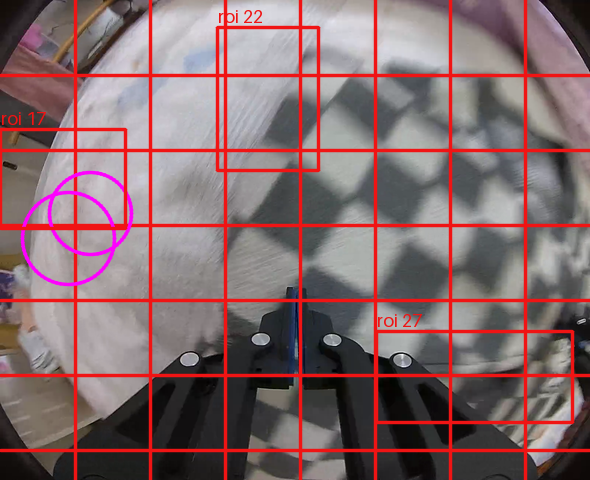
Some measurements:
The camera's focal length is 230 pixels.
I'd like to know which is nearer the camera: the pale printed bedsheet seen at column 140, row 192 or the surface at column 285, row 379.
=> The surface at column 285, row 379
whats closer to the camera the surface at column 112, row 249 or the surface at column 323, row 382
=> The surface at column 323, row 382
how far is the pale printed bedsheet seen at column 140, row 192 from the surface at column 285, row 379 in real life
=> ~6.0 in
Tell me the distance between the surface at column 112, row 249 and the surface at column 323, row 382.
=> ~6.6 in
